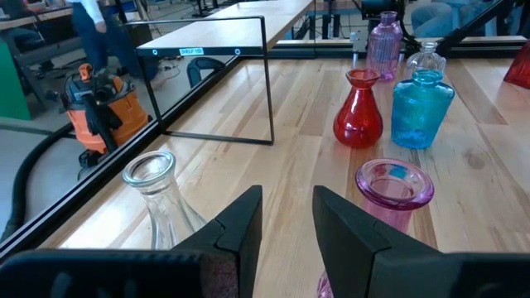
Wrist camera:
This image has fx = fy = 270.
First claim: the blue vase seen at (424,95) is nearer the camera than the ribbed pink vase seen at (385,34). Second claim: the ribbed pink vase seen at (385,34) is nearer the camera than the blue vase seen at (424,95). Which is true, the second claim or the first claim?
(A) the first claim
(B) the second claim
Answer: A
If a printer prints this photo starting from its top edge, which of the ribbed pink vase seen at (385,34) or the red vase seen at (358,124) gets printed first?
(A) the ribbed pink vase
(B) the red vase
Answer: A
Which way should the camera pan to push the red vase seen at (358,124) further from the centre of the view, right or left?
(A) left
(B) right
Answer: A
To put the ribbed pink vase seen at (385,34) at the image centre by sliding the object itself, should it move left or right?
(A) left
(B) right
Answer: A
